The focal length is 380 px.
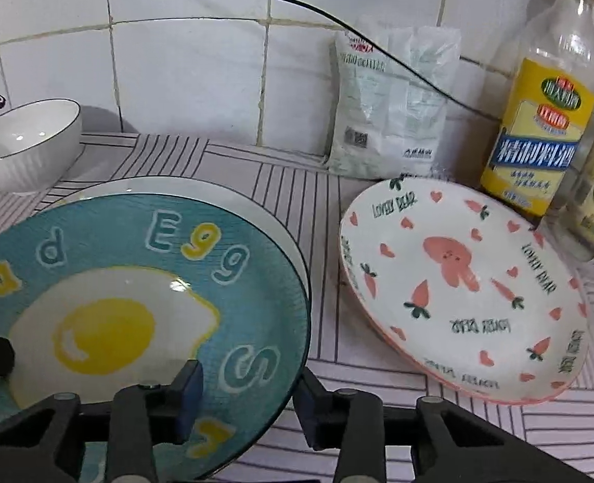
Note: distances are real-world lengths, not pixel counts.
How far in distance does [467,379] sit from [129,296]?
196mm

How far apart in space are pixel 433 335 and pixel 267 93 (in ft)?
0.850

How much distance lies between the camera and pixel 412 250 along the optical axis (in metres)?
0.283

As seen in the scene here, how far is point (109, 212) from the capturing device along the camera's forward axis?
0.670 ft

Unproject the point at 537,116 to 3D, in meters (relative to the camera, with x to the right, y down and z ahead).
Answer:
(0.199, -0.107, 0.264)

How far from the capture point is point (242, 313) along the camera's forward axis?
0.183m

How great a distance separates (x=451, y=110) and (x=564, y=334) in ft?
0.742

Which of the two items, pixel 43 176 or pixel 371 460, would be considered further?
pixel 43 176

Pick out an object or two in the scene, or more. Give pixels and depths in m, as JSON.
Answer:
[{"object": "pink plate", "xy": [458, 290], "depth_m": 0.260}]

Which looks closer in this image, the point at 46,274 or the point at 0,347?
the point at 0,347

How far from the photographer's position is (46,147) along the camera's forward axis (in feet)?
0.832

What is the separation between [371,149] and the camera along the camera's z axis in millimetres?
318

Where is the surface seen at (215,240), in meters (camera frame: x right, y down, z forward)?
(-0.044, -0.001, 0.207)

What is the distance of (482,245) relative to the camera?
300 mm

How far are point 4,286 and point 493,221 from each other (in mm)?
356

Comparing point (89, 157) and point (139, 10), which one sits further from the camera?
point (89, 157)

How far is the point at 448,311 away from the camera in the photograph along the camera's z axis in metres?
0.245

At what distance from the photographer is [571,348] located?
8.31 inches
